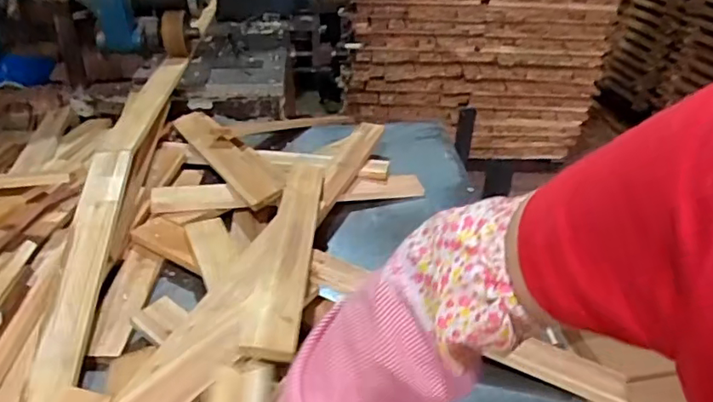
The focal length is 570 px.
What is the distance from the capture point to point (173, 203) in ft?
3.17

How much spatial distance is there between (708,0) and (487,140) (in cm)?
89.3

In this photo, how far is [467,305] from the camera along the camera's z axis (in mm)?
346

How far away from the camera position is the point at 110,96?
4.450ft

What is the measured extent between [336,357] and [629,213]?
25.4 centimetres

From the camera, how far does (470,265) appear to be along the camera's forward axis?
342 millimetres

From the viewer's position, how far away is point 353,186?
1037 millimetres

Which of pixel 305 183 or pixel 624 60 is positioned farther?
pixel 624 60

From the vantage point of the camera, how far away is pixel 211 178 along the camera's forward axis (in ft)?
3.63

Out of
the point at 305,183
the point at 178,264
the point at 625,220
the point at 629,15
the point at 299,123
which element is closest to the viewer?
the point at 625,220

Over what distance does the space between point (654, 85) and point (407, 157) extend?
1594 mm

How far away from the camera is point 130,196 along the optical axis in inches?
37.10

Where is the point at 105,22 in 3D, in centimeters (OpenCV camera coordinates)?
(-57.1, -40.6, 130.1)

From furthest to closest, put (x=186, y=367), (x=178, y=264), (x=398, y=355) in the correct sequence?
1. (x=178, y=264)
2. (x=186, y=367)
3. (x=398, y=355)

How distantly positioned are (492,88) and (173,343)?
1592 mm

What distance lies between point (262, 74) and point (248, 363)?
2.904 ft

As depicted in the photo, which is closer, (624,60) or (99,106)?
(99,106)

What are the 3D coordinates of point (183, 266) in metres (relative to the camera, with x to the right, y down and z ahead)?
(-0.263, 0.099, 0.867)

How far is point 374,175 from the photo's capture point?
3.493 ft

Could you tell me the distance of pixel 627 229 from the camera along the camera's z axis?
0.25 meters

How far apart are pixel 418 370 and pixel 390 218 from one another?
617 mm

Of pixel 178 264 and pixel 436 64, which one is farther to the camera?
pixel 436 64

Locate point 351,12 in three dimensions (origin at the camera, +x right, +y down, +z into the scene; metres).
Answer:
(-0.016, -0.628, 1.900)
